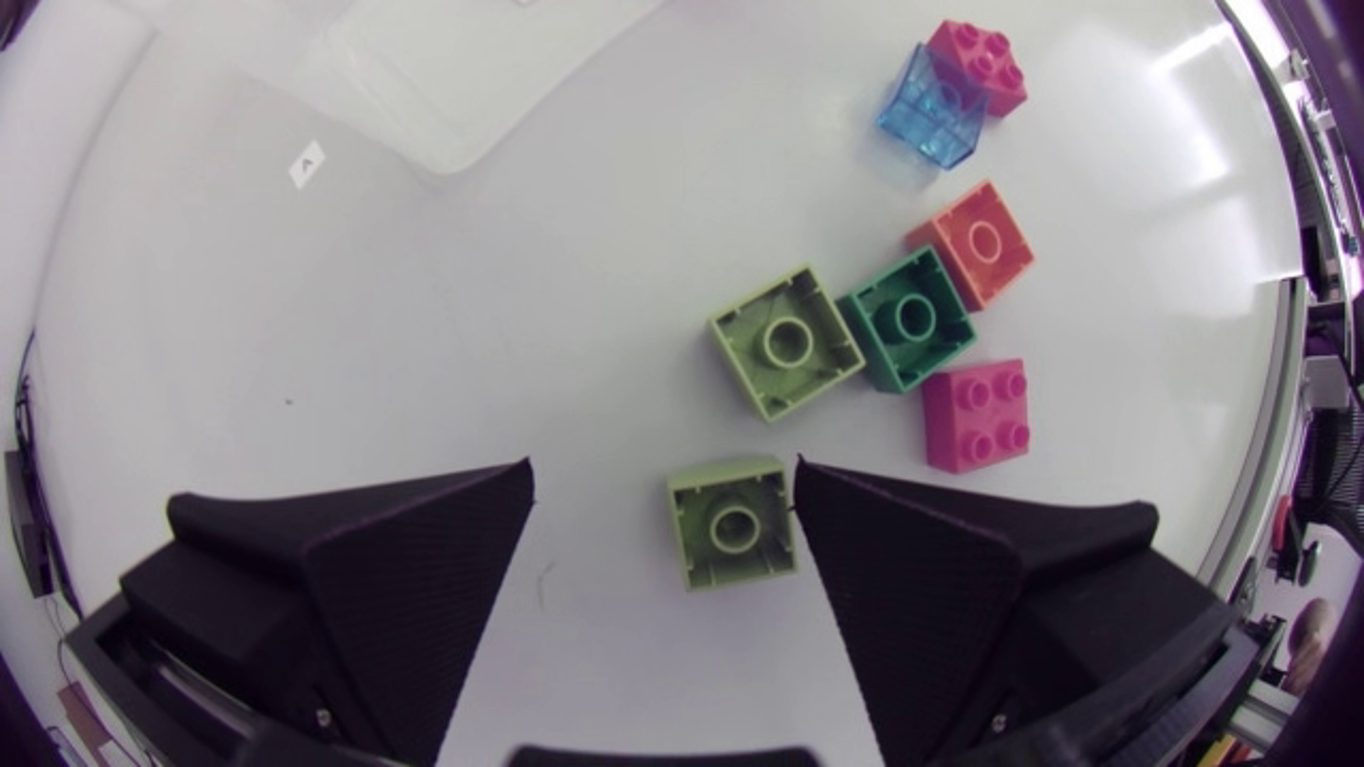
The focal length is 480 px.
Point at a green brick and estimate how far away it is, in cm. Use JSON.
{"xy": [783, 337], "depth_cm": 12.7}
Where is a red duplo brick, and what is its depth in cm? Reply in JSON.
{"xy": [972, 235], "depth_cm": 12.7}
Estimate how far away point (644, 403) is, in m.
0.144
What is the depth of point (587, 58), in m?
0.150
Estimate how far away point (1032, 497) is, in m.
0.138
